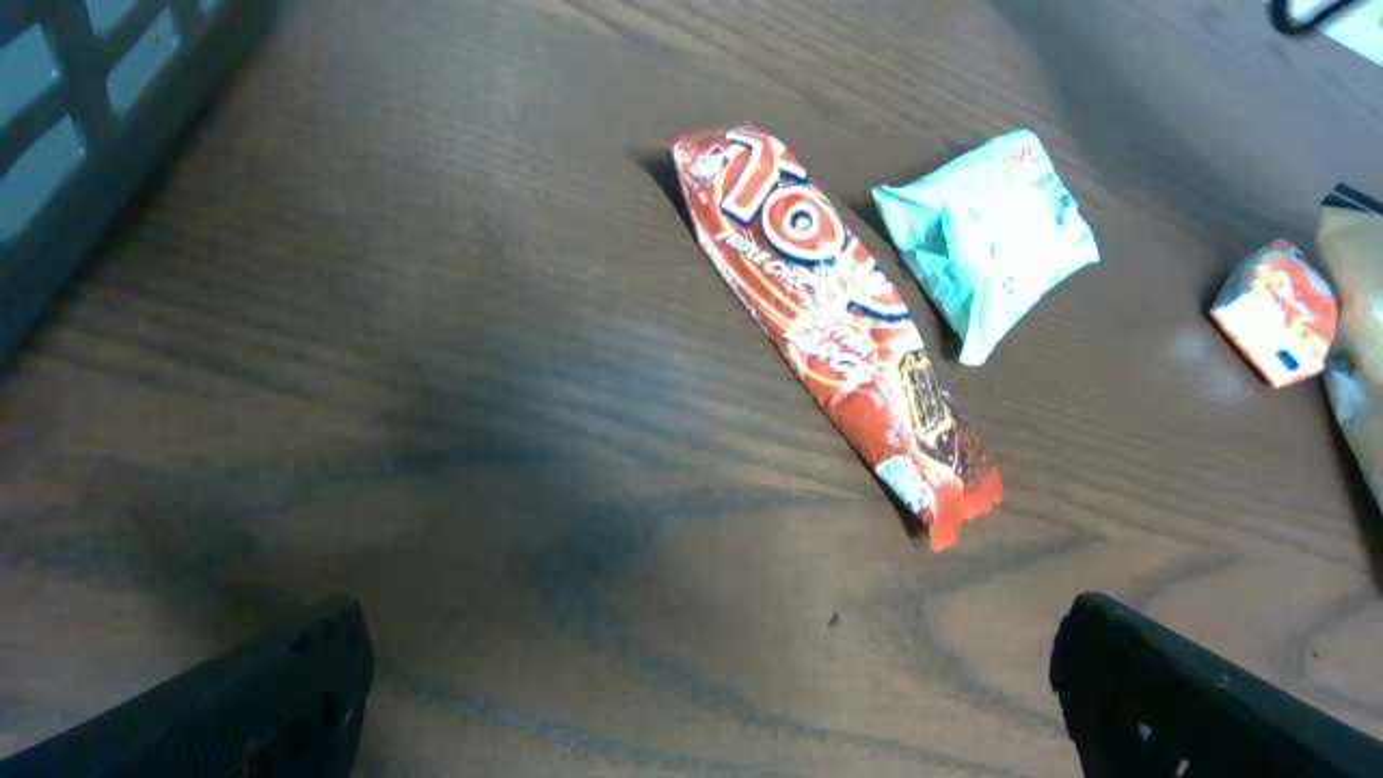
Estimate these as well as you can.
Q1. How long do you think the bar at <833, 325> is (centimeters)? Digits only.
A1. 16.2

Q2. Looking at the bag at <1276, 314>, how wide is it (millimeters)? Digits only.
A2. 61

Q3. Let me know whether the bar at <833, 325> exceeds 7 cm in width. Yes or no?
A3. no

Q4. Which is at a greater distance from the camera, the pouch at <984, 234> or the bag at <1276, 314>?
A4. bag

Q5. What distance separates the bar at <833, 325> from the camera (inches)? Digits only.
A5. 9.2

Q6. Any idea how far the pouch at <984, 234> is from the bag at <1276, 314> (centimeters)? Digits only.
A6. 19.1

